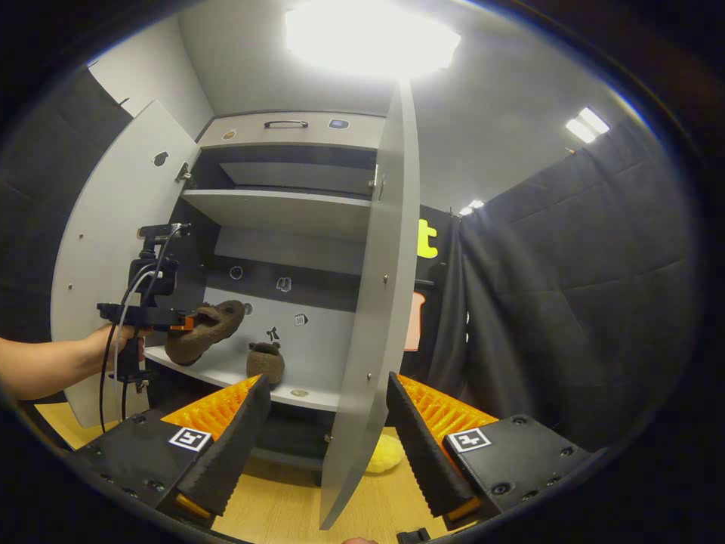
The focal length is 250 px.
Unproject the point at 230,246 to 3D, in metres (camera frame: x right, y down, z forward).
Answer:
(-0.449, -0.102, 0.739)

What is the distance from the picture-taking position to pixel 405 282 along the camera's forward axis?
0.176 meters

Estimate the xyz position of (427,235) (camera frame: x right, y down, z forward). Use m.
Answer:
(0.396, -0.248, 1.406)

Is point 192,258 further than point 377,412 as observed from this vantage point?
Yes

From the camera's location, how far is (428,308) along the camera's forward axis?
117.6 centimetres

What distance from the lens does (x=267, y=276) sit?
728mm

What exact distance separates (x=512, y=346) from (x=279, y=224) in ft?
3.398

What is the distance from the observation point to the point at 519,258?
37.15 inches

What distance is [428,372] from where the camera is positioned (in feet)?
3.482

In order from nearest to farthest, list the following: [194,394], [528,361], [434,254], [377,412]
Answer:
[377,412], [194,394], [528,361], [434,254]

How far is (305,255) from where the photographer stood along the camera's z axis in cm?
76.0

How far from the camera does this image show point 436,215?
4.984ft

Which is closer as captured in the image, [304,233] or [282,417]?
[282,417]

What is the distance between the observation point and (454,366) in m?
1.073

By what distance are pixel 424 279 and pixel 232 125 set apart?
3.800 feet

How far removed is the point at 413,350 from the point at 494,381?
1.402 feet

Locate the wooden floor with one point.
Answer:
(283, 507)

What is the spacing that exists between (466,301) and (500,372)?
490 mm
